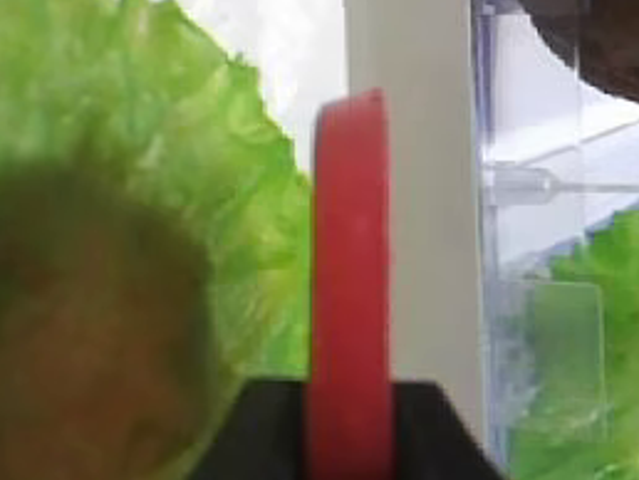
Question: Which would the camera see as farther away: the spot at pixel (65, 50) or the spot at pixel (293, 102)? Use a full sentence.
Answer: Given the spot at pixel (65, 50) and the spot at pixel (293, 102), the farther one from the lens is the spot at pixel (293, 102).

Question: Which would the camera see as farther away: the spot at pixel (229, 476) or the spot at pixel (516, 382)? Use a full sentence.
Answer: Given the spot at pixel (229, 476) and the spot at pixel (516, 382), the farther one from the lens is the spot at pixel (516, 382).

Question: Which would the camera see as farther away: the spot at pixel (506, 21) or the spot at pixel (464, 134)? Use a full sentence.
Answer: Given the spot at pixel (506, 21) and the spot at pixel (464, 134), the farther one from the lens is the spot at pixel (506, 21).

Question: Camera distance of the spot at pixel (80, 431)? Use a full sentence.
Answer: The camera sees the spot at pixel (80, 431) at a depth of 15.6 centimetres.

